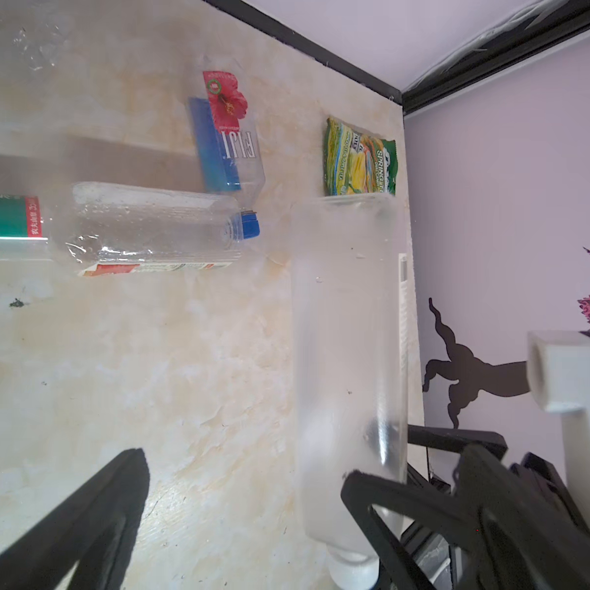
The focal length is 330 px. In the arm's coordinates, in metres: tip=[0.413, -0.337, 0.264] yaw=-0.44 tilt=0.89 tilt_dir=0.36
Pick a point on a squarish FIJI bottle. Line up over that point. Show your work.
Squarish FIJI bottle: at (227, 148)
Spot straight below the gripper: (104, 375)
Gap right in the image ~ 0.077 m
Gap up in the image ~ 0.192 m
Image right, in the arm's axes = (cos(yaw), sin(yaw)) = (cos(-0.44), sin(-0.44)) = (0.905, -0.426)
Image up, in the arm's axes = (-sin(yaw), cos(yaw)) = (0.426, 0.905)
Move = gap right * image right + gap up * image up = 0.077 * (0.905, -0.426) + 0.192 * (0.426, 0.905) = (0.151, 0.141) m
New position = tip + move = (0.413, -0.337) + (0.151, 0.141) = (0.564, -0.196) m
Distance to move = sqrt(0.151**2 + 0.141**2) = 0.207 m
Lined up already (within 0.02 m)? 0.207 >= 0.02, so no
